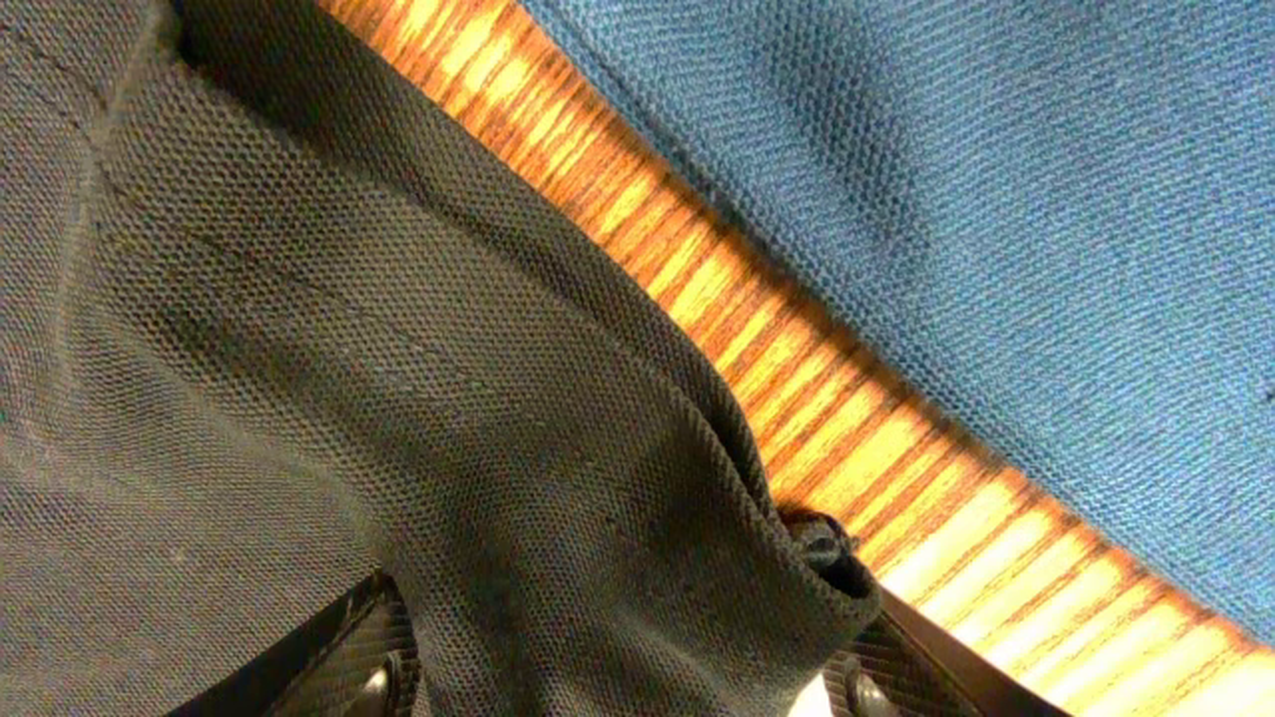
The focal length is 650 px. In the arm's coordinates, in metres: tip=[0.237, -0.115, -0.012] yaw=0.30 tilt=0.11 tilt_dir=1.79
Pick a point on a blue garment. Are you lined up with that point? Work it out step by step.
Blue garment: pixel (957, 180)
Going straight down, the gripper lands at: (630, 593)
Error right in the picture ≈ 0.036 m
Error up in the picture ≈ 0.059 m
Picture right, in the arm's axes = (cos(yaw), sin(yaw)) = (cos(0.30), sin(0.30)) = (0.955, 0.296)
Picture up, in the arm's axes = (-sin(yaw), cos(yaw)) = (-0.296, 0.955)
Move = error right * picture right + error up * picture up = 0.036 * (0.955, 0.296) + 0.059 * (-0.296, 0.955) = (0.017, 0.067) m
Target = tip + move = (0.237, -0.115) + (0.017, 0.067) = (0.254, -0.048) m
Length of the move = sqrt(0.017^2 + 0.067^2) = 0.069 m
Lined up (within 0.02 m)? 0.069 >= 0.02, so no
